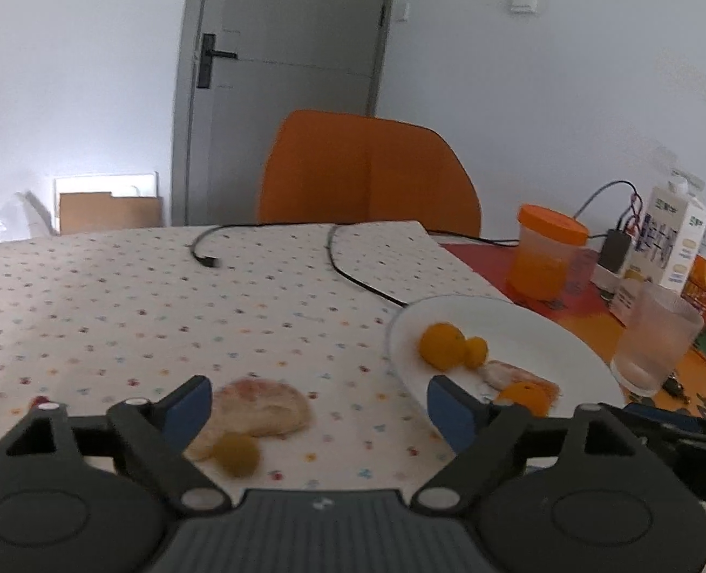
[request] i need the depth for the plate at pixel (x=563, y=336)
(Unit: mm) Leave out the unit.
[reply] 342
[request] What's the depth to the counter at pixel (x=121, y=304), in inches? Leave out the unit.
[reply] 12.7
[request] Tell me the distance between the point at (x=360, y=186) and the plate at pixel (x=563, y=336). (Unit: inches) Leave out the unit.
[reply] 21.4
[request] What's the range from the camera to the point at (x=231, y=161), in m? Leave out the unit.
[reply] 1.573
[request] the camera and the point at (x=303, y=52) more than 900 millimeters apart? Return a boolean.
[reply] true
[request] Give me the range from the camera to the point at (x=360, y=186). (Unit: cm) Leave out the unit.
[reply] 78.9
